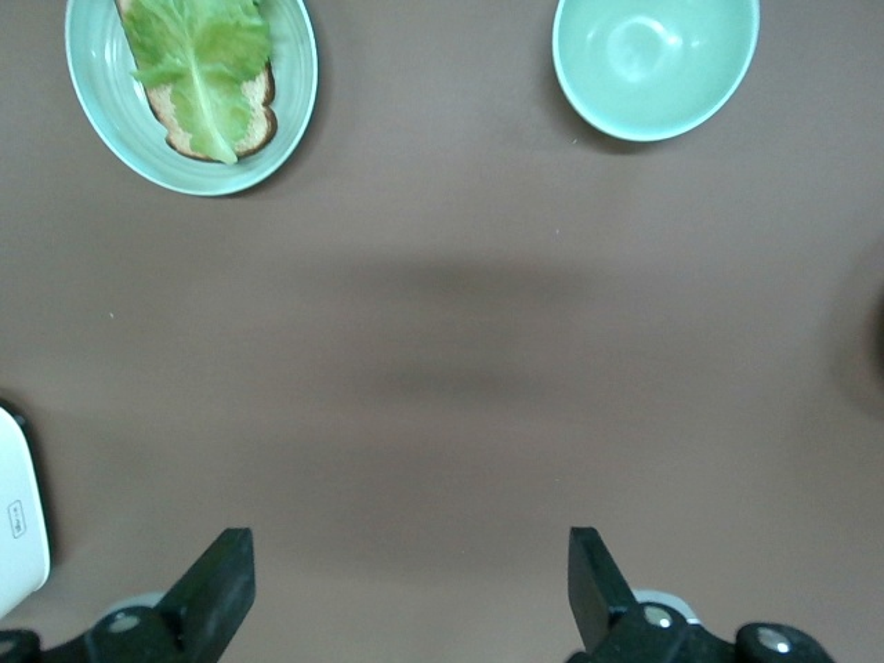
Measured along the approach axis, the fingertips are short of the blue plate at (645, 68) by 26.0 centimeters.
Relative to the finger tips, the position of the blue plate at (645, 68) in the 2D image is higher.
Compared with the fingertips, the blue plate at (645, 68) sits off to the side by 16.1 centimeters right.
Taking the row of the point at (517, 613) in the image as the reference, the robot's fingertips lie above it.
